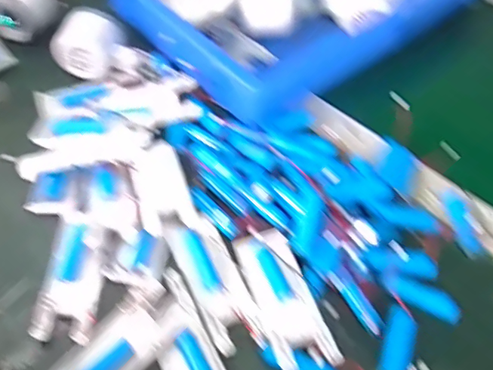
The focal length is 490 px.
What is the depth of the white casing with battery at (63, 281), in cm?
38.4
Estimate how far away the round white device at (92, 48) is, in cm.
52.2
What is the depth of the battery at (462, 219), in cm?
41.6
